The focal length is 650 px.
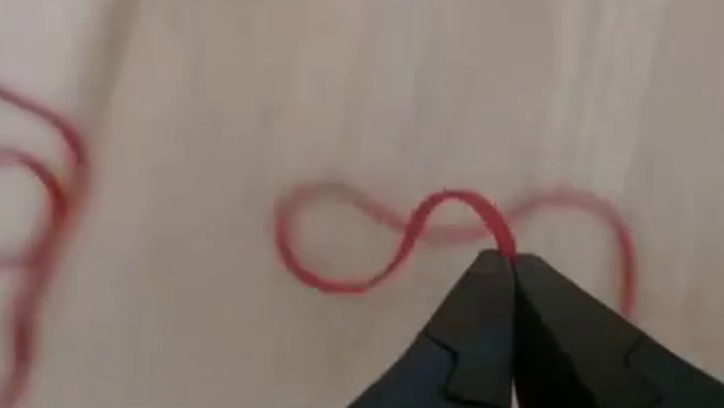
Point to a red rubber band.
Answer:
(443, 235)

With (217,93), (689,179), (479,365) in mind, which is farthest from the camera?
(217,93)

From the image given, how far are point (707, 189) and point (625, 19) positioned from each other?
4.9 cm

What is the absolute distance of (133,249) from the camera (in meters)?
0.182

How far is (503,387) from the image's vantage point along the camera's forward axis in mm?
64

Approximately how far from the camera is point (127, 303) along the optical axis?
18.1 cm

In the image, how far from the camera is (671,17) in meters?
0.160

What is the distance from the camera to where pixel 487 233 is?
0.166m

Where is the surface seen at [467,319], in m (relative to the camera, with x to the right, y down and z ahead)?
(0.013, 0.014, 0.079)

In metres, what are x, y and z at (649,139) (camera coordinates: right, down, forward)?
(0.075, -0.017, 0.160)

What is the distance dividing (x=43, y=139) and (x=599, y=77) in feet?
0.492

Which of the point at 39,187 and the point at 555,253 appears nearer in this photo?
the point at 555,253

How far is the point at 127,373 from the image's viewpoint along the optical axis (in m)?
0.181

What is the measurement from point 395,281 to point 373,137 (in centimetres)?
3.8

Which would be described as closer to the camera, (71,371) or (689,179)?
(689,179)

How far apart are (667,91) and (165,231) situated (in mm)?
137

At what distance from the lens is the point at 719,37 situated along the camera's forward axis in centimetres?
15.8

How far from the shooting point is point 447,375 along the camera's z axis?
0.066 meters
